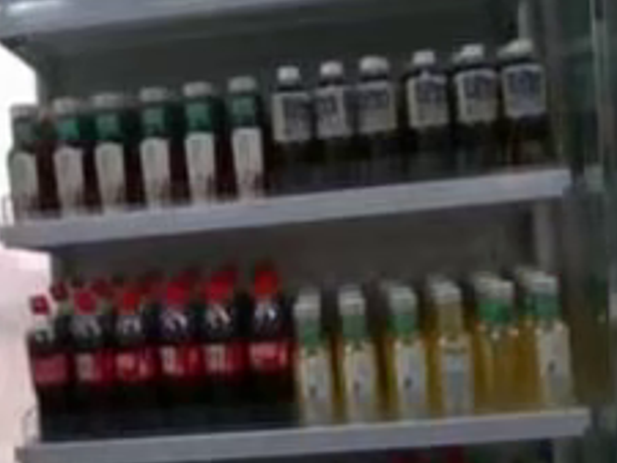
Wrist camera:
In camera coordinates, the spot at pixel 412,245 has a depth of 1.73 metres.
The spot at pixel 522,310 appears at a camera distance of 1.46 metres.
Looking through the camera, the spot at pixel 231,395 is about 1.44 metres away.
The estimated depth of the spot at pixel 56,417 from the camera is 1.45 metres.
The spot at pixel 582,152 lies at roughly 1.39 metres from the camera.
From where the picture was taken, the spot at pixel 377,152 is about 1.47 metres away.
